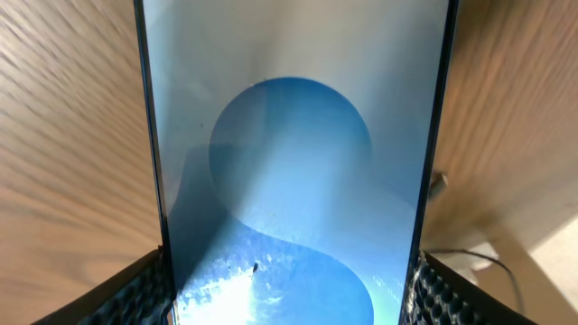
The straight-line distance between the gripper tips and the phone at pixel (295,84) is 0.058 meters.
